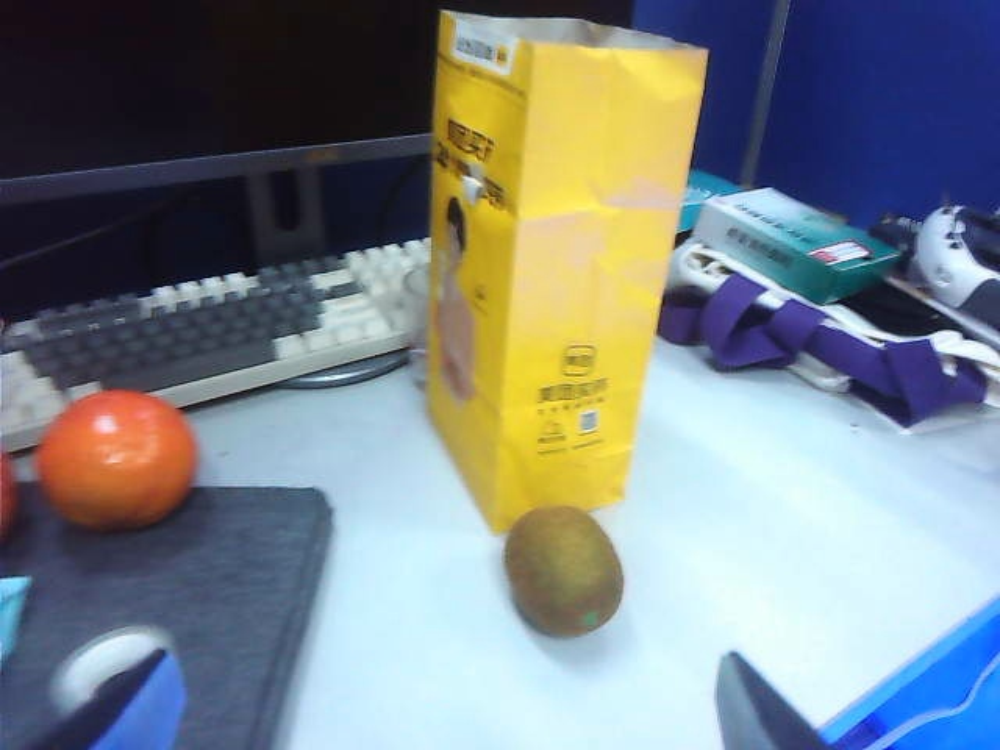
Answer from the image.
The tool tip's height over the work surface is 0.233 m.
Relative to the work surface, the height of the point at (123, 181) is 0.170 m.
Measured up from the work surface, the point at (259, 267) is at 0.055 m.
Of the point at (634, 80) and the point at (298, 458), the point at (634, 80) is higher.
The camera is 0.314 m above the work surface.
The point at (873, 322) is 0.048 m above the work surface.
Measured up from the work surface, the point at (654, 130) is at 0.239 m.
